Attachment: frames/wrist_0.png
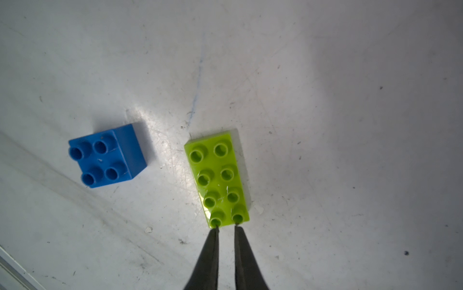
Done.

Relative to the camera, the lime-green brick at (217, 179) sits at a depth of 110 mm.
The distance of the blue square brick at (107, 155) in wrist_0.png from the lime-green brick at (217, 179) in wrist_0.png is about 69 mm.
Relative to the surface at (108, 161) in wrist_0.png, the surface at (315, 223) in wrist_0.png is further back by 28 mm.
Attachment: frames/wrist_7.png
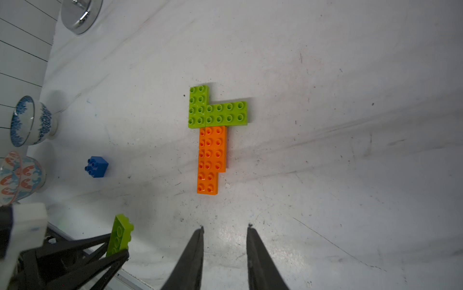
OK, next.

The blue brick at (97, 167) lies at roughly 333 mm from the camera.
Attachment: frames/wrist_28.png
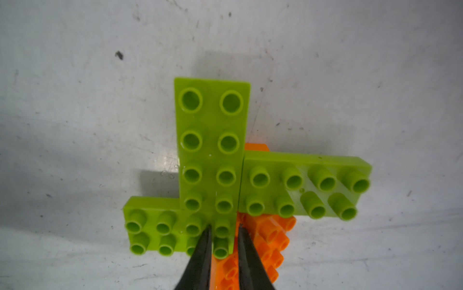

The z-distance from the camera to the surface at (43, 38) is 77 mm.
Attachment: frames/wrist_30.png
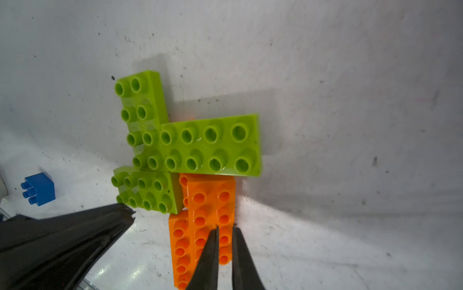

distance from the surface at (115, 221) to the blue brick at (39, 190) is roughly 242 mm
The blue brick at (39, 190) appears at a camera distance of 227 mm.
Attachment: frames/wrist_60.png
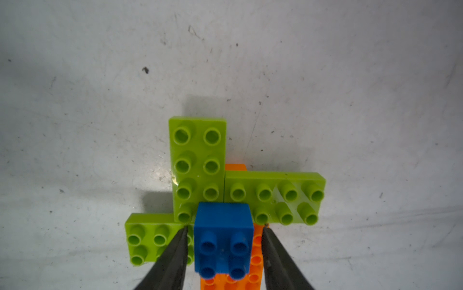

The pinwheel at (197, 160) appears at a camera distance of 92 mm.
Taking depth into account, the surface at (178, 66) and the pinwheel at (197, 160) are 54 mm apart.
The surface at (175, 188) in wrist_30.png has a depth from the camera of 115 mm.
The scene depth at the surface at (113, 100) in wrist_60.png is 101 mm.
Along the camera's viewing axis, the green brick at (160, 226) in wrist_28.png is 94 mm out.
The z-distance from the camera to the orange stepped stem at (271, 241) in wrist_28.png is 95 mm.
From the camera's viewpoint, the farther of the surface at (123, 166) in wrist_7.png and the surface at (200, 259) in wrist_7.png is the surface at (123, 166) in wrist_7.png.
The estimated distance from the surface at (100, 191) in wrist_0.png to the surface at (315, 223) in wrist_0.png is 170 mm.
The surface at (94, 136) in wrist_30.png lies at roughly 171 mm from the camera.
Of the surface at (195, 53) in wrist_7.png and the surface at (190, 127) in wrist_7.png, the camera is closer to the surface at (190, 127) in wrist_7.png.
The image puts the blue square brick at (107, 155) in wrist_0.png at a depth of 99 mm.
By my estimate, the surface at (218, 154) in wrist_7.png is 238 mm from the camera.
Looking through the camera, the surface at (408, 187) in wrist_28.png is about 110 mm away.
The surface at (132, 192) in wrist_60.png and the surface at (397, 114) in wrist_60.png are 197 mm apart.
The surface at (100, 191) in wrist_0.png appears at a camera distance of 126 mm.
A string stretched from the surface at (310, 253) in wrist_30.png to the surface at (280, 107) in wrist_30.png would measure 92 mm.
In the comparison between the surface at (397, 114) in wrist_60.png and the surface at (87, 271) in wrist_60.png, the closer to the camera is the surface at (397, 114) in wrist_60.png.
